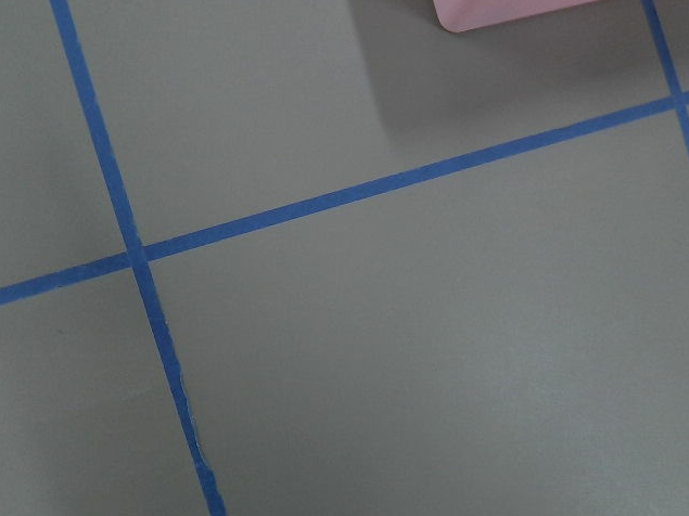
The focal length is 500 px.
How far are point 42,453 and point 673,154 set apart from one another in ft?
1.566

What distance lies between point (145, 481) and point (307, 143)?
240 millimetres

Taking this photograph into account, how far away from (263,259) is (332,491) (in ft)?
0.526

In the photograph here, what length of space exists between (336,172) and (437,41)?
0.382 feet

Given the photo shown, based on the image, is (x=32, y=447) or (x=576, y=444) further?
(x=576, y=444)

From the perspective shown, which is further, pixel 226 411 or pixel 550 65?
pixel 550 65

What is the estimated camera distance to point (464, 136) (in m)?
0.351

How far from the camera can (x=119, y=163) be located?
319mm

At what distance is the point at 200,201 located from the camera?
0.325 m

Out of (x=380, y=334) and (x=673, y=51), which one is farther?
(x=673, y=51)

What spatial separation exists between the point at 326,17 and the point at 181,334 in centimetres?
22.9

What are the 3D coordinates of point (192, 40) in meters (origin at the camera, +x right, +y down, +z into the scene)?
(-0.098, -0.140, 0.326)

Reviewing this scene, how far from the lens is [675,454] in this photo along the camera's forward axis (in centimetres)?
36.9

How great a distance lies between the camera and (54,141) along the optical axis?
313 millimetres

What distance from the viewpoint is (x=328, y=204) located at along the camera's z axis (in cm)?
33.7

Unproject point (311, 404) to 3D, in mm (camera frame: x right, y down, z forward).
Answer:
(-21, 97, 333)

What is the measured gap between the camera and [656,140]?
37.2cm

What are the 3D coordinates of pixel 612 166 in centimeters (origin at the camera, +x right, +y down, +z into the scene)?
(19.5, -6.7, 36.7)

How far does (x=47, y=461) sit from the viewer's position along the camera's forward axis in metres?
0.309

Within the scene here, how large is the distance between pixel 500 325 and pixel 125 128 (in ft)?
0.923

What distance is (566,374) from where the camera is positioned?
35.8cm
